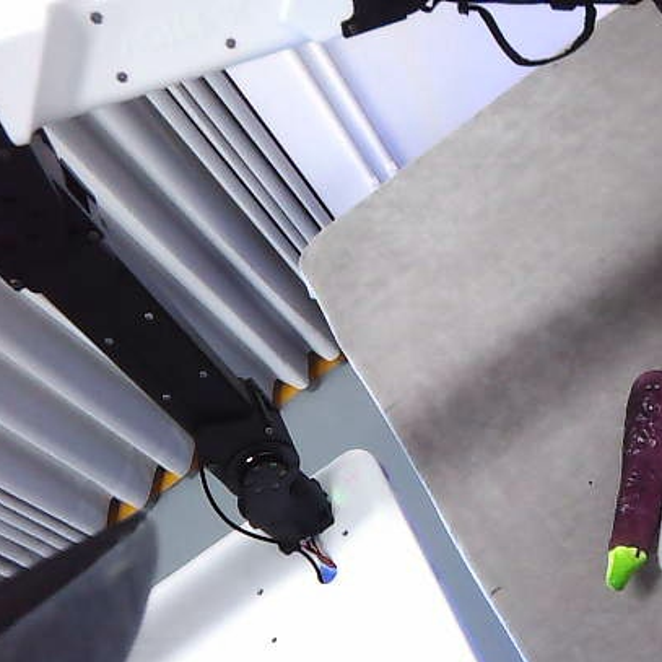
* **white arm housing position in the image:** 130,41
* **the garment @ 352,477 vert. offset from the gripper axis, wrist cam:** Garment not found.
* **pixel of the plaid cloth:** No plaid cloth in this image.
